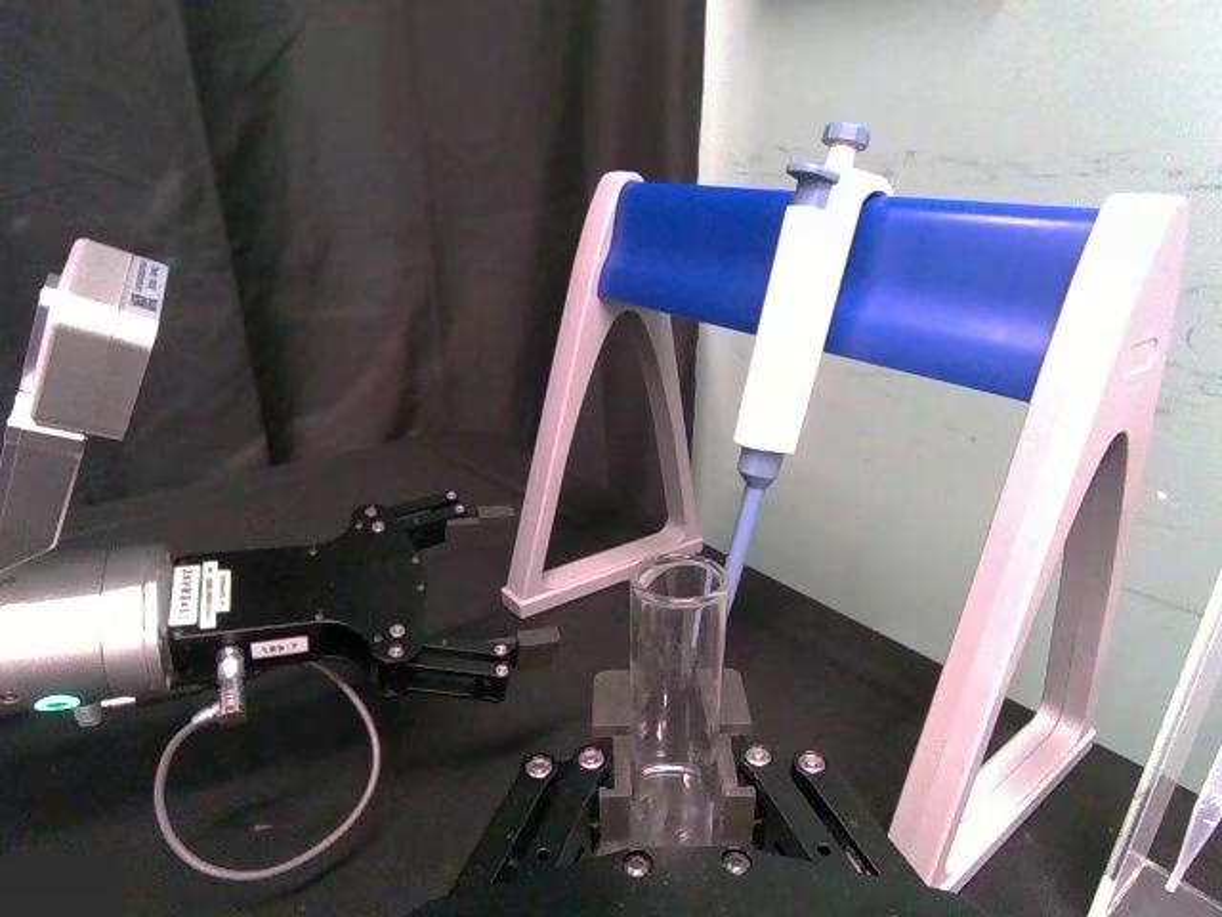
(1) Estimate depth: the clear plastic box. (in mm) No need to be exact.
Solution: 306 millimeters from the camera.
